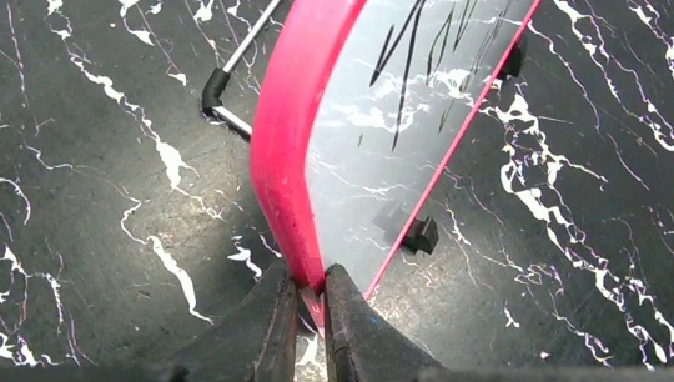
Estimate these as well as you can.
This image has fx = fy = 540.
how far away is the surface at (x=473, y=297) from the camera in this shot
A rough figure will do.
The depth is 359 mm.
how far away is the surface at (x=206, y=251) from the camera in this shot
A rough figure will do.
The depth is 314 mm.
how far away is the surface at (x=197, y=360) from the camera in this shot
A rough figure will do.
The depth is 79 mm.
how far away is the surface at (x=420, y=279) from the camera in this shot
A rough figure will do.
The depth is 350 mm.
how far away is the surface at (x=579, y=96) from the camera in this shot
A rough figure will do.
The depth is 416 mm.
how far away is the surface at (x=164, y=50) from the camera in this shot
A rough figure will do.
The depth is 329 mm.
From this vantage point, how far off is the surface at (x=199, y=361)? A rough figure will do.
Around 79 mm.
